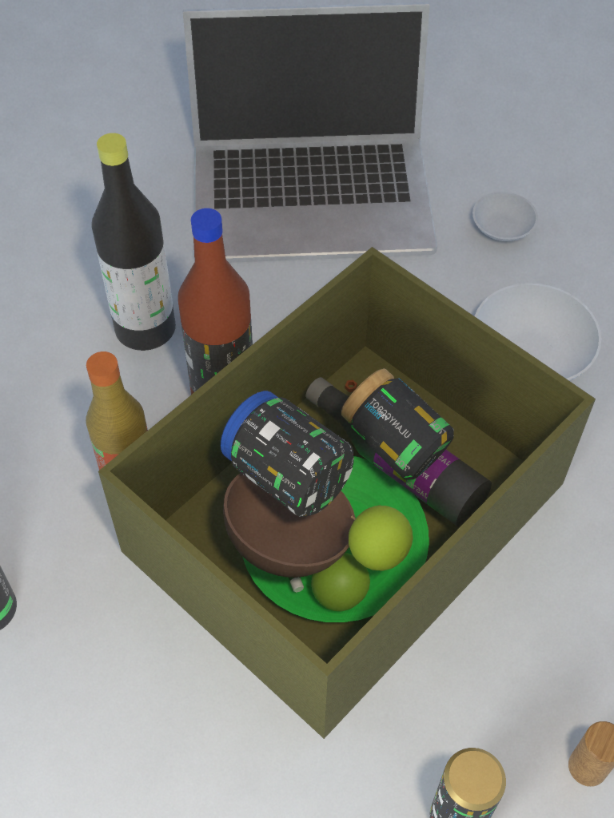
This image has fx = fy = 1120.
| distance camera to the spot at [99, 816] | 1059mm |
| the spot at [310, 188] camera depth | 1513mm |
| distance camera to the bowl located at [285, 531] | 1161mm |
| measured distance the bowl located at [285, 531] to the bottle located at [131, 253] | 350mm |
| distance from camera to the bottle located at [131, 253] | 1227mm |
